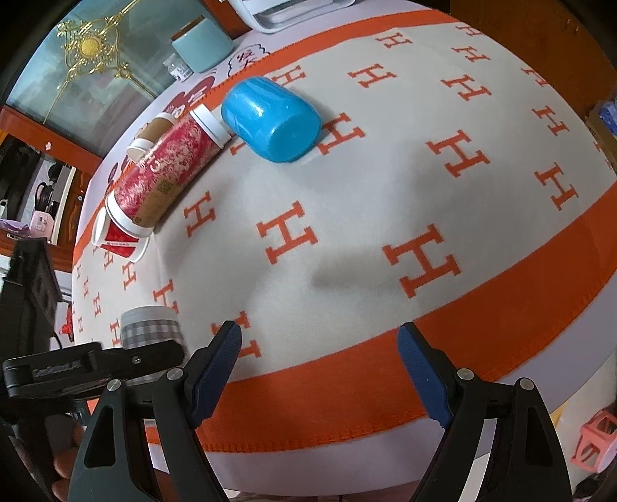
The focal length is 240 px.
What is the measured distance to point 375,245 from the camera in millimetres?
175

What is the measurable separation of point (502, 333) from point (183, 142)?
1.125 feet

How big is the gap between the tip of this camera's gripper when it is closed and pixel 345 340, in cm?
4.8

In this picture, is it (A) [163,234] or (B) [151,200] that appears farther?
(A) [163,234]

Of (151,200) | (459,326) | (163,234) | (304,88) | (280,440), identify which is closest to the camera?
(459,326)

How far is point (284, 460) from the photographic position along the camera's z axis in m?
0.161

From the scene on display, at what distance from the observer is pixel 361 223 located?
7.16 inches

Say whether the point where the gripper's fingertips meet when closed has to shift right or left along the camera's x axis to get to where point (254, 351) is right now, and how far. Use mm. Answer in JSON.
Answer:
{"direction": "left", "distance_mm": 57}

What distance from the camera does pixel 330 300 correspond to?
0.178m

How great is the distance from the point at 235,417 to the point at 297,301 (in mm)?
133

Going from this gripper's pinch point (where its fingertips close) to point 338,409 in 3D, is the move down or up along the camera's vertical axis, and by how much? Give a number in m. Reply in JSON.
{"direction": "down", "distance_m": 0.075}

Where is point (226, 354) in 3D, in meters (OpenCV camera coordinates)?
(-0.043, 0.041, 0.098)

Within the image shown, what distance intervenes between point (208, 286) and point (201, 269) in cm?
2.2

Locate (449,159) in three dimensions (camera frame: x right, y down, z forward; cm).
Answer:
(11.2, -9.2, 16.8)

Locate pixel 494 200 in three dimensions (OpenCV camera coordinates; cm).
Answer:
(14.4, -5.3, 15.0)

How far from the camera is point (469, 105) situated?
0.551 ft

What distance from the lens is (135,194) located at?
198 millimetres

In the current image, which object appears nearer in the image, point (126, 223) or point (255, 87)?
point (255, 87)

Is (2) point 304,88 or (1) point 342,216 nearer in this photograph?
(1) point 342,216

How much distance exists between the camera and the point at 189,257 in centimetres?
23.3

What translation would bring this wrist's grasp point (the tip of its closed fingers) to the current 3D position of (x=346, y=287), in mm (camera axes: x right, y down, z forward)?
(19, -20, 47)

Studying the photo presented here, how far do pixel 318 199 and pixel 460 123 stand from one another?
6.41 inches

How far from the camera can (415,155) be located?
0.178m

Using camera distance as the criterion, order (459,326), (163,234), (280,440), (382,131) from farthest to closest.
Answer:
1. (163,234)
2. (382,131)
3. (280,440)
4. (459,326)

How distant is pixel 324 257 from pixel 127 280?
1.028 feet

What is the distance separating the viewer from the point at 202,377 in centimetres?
7.5

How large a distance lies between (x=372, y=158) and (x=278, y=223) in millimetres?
102
